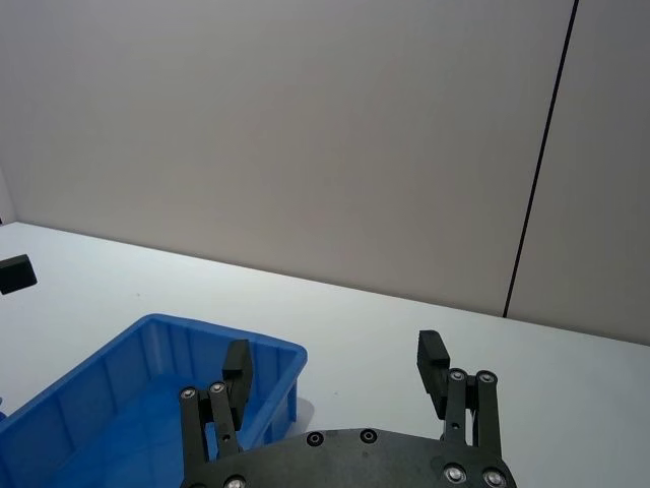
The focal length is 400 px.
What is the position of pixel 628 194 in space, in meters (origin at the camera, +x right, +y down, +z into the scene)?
(0.346, -0.056, 0.449)

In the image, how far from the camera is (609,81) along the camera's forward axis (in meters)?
0.421

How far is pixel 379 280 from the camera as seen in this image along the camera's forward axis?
2.001 feet

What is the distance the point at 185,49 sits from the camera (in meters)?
0.591

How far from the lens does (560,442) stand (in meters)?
0.356

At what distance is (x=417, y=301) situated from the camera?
1.931 ft

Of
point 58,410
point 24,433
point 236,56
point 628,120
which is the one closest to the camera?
point 24,433

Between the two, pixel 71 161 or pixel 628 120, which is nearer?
pixel 628 120

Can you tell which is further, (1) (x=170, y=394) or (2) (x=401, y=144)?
(2) (x=401, y=144)

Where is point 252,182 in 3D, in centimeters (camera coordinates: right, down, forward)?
(-11.0, -9.7, 62.9)

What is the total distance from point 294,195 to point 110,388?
357 millimetres

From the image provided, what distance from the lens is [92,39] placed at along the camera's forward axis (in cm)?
63.3

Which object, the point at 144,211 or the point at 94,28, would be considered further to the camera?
the point at 144,211

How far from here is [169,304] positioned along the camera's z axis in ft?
1.843

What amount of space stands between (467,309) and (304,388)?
0.282m

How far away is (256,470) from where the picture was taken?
0.312ft

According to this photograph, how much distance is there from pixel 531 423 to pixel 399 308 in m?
0.226

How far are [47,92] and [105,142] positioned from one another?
14.4 cm

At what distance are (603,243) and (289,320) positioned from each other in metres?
0.399

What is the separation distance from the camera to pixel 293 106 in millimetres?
562

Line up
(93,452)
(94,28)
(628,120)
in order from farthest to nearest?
(94,28) > (628,120) > (93,452)

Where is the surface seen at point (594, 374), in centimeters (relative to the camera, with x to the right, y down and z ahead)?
(30.3, 14.5, 44.1)

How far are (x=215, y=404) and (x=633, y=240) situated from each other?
1.707 ft
